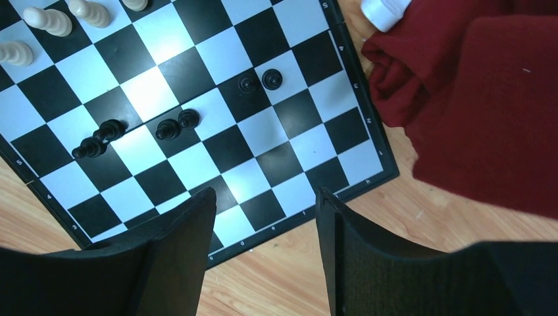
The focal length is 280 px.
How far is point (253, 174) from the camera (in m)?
0.240
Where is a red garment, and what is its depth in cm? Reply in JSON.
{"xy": [464, 78], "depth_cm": 14.4}
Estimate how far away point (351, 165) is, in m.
0.248
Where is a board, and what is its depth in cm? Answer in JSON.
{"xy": [291, 139], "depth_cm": 23.5}
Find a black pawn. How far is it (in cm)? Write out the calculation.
Position in the image: (167, 133)
Edges: (157, 129), (180, 129)
Span in pixels = 180 - 157 = 23 px
True span ~ 1.7 cm
Depth = focal length * true span / span in pixels = 280 * 1.7 / 23 = 20.7 cm
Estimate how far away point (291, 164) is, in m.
0.241
